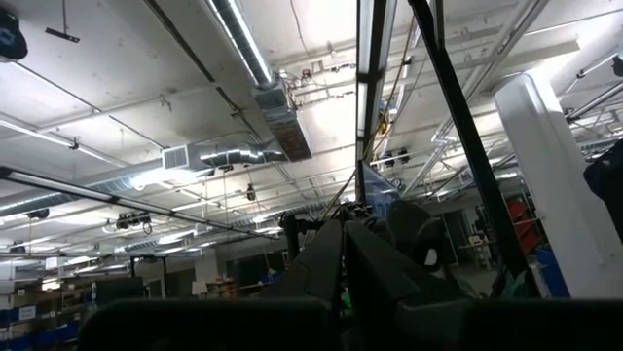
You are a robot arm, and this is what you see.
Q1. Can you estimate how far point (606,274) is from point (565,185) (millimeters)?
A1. 818 millimeters

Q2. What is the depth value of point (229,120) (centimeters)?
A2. 341.8 centimeters

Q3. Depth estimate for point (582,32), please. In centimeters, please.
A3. 313.6 centimeters

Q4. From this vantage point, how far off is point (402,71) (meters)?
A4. 3.139 meters

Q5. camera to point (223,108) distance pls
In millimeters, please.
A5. 3229 millimeters

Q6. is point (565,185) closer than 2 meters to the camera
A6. no

